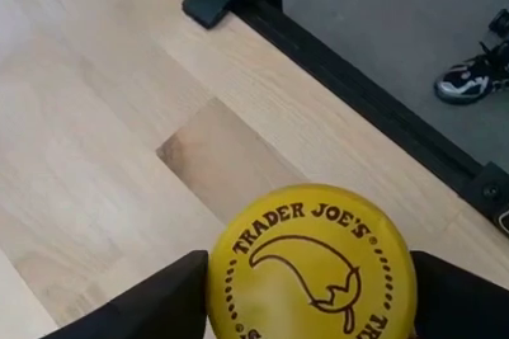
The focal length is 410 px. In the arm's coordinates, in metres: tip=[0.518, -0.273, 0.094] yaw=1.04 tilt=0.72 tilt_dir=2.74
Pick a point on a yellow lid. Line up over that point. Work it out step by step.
Yellow lid: at (312, 279)
Where the gripper would land: (310, 274)
Offset right in the image: about 0.001 m
Offset up in the image: about -0.005 m
Image right, in the arm's axes = (cos(yaw), sin(yaw)) = (cos(1.04), sin(1.04)) = (0.506, 0.862)
Image up, in the arm's axes = (-sin(yaw), cos(yaw)) = (-0.862, 0.506)
Move = offset right * image right + offset up * image up = 0.001 * (0.506, 0.862) + (-0.005) * (-0.862, 0.506) = (0.005, -0.002) m
Goal = tip + move = (0.518, -0.273) + (0.005, -0.002) = (0.523, -0.275) m
Distance to move = sqrt(0.005^2 + (-0.002)^2) = 0.005 m
Lined up to begin with (within 0.02 m)? 0.005 < 0.02, so yes
